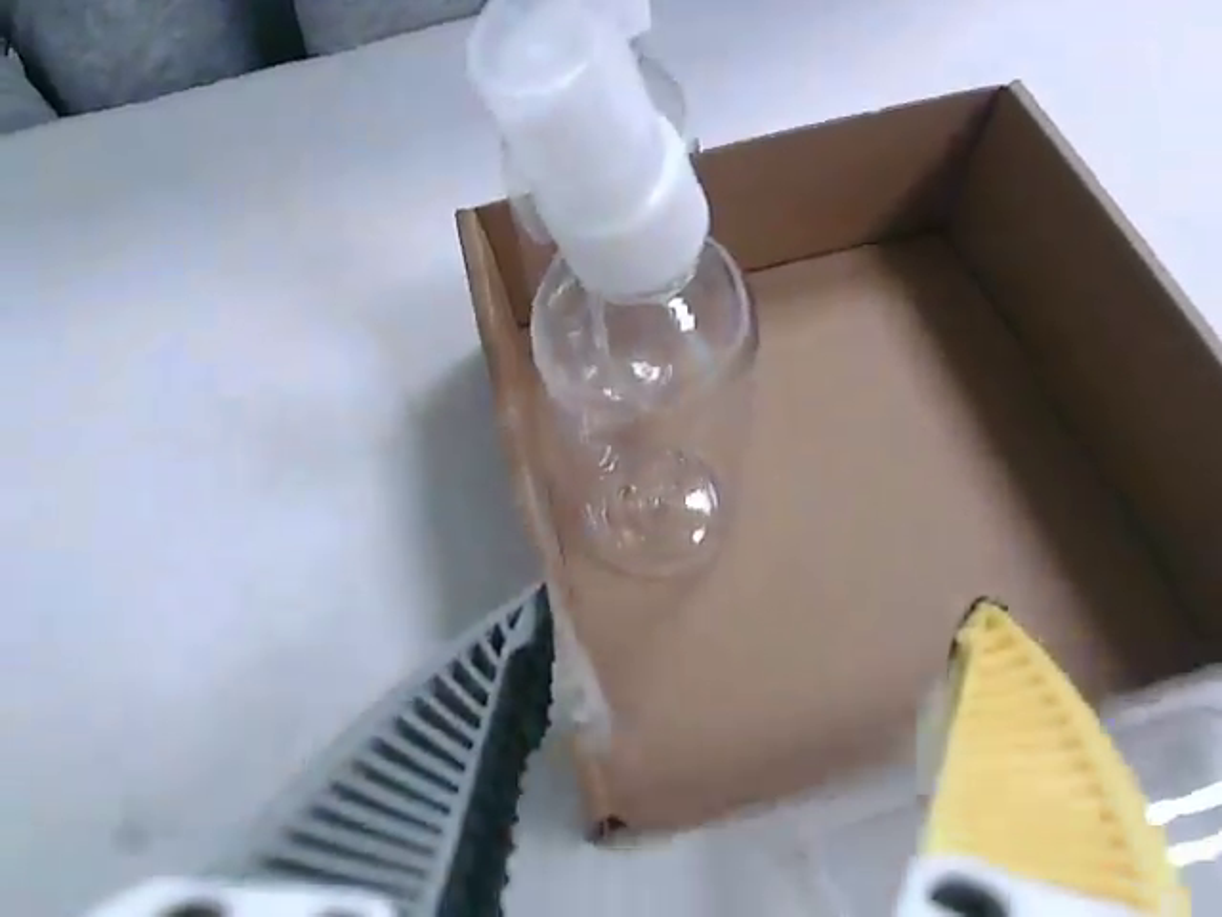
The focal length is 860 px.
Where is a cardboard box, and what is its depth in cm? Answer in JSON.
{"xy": [990, 381], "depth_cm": 24.7}
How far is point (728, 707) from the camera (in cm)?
20.8
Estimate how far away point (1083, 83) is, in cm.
30.5
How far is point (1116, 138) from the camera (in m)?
0.291
